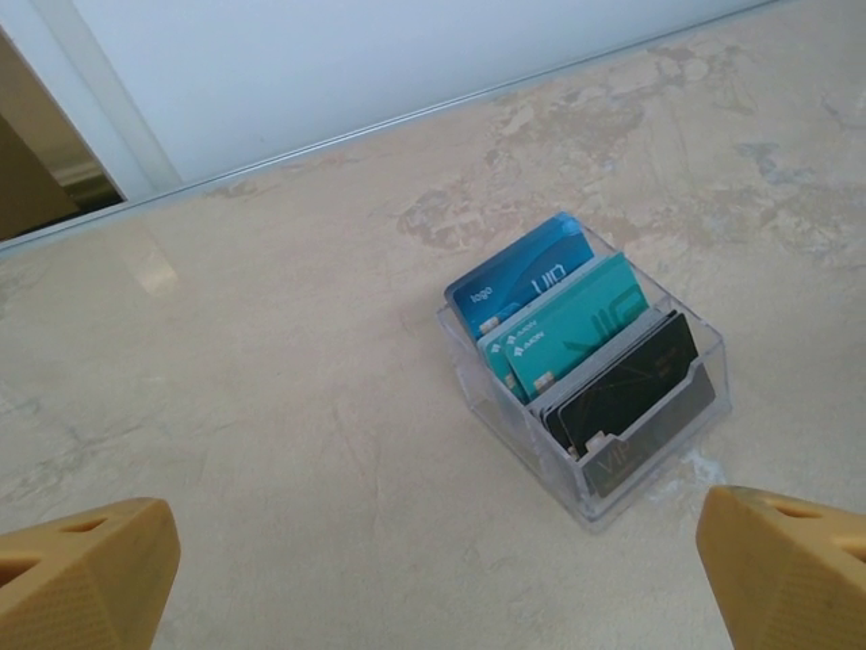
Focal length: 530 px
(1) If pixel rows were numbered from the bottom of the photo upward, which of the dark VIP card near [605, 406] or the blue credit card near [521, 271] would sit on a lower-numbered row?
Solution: the dark VIP card
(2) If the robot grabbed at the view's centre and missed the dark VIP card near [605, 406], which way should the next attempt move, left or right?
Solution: right
